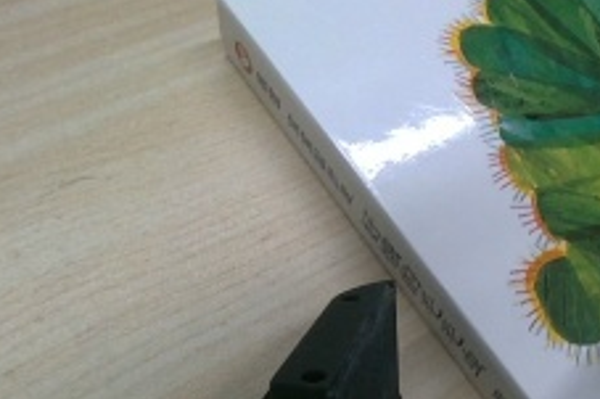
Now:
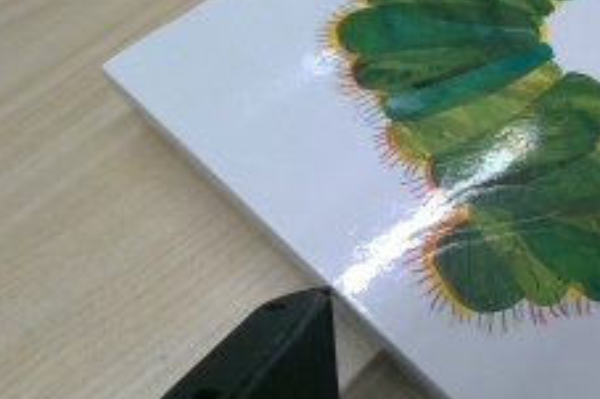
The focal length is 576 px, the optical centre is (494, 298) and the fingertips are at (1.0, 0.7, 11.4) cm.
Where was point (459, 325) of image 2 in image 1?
[552, 350]
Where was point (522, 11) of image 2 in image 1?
out of view
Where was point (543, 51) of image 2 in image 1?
out of view
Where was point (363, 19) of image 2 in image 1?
[484, 35]
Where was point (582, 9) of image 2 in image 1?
out of view
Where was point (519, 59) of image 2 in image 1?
out of view
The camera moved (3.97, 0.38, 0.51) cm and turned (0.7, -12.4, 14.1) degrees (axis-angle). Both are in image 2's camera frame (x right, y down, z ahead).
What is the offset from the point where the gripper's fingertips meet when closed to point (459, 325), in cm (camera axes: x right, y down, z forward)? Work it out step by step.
In image 1: (552, 350)
Lens distortion: small
Corrected for the turn = (552, 350) rotated by (-0.7, 12.4, -14.1) degrees = (694, 327)
Shift in x = 694 - 459 = 235 px
Pixels from centre = 694 - 494 = 200 px
Depth = (focal length * move right - pixels from centre * move ahead) / shift = (576 * 3.97 - 200 * 0.51) / 235 = (2286.72 - 102) / 235 = 2184.72 / 235 = 9.3 cm
Right of the camera = (x - centre x) * depth / focal length = (459 - 494) * 9.3 / 576 = -0.6 cm
Down from the camera = (y - centre y) * depth / focal length = (325 - 298) * 9.3 / 576 = 0.4 cm
From the fingertips = (right, down, depth) - fingertips = (-0.6, 0.4, 9.3) - (1.0, 0.7, 11.4) = (-1.6, -0.3, -2.1) cm
Would closing now pinch that exact spot? yes
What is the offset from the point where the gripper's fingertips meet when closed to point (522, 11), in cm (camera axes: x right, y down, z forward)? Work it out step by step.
In image 1: out of view, so can't triangulate
Depth ≈ 12.7 cm
Right of the camera = (x - centre x) * depth / focal length = (522 - 494) * 12.7 / 576 = 0.6 cm
Down from the camera = (y - centre y) * depth / focal length = (11 - 298) * 12.7 / 576 = -6.3 cm
From the fingertips = (right, down, depth) - fingertips = (0.6, -6.3, 12.7) - (1.0, 0.7, 11.4) = (-0.4, -7.0, 1.3) cm
Would closing now pinch that exact spot? no
